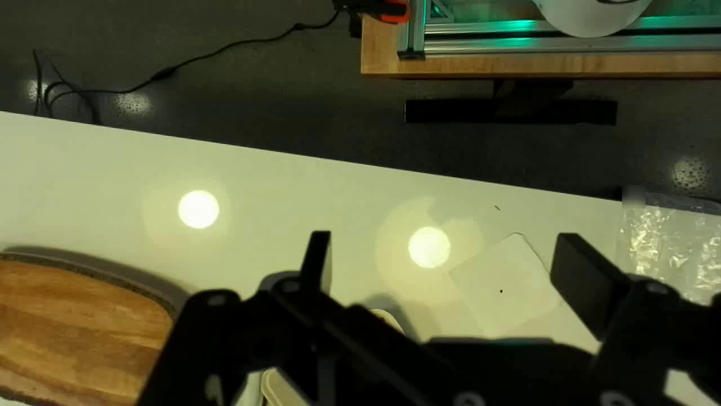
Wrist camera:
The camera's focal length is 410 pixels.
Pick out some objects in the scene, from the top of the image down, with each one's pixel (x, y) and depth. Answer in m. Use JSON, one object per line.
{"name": "black cable", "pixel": [168, 71], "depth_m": 1.718}
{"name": "white round object", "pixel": [198, 209], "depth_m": 0.709}
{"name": "clear plastic bag", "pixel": [675, 241], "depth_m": 0.569}
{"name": "wooden cutting board", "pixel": [67, 338], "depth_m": 0.775}

